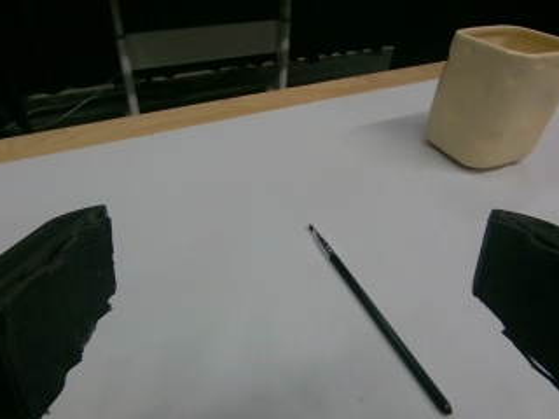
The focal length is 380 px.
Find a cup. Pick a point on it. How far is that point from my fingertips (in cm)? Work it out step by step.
Where the fingertips would meet: at (290, 235), depth ~ 11.4 cm
Cup: at (512, 65), depth ~ 29.8 cm
Forward = object depth - fingertip depth = 29.8 - 11.4 = 18.4 cm
Right of the fingertips ~ 19.2 cm
Down from the fingertips ~ -12.2 cm
Distance = sqrt(forward**2 + right**2 + down**2) = sqrt(18.4**2 + 19.2**2 + (-12.2)**2) = 29.3 cm
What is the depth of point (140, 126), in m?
0.459
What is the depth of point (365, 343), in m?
0.217
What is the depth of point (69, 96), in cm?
196.6
